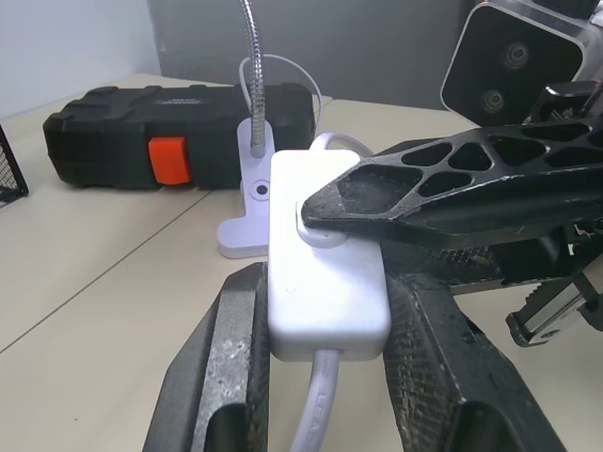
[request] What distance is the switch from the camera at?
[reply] Around 3.3 in.
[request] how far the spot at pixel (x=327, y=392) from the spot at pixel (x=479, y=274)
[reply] approx 2.4 in
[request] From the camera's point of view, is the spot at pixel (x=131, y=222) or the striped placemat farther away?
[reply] There isn't a striped placemat in this view.
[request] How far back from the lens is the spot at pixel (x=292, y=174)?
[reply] Around 4.1 in.
